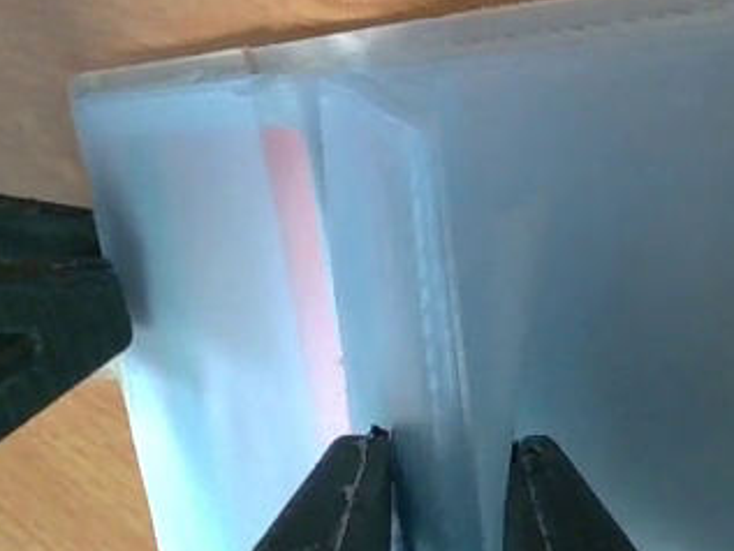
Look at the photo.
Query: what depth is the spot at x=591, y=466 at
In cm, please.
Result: Approximately 11.0 cm.
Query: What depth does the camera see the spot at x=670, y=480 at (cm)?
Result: Close to 10.4 cm.
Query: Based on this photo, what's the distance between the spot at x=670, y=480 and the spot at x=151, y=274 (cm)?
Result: I get 9.7 cm.
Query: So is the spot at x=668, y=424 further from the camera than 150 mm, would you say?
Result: no
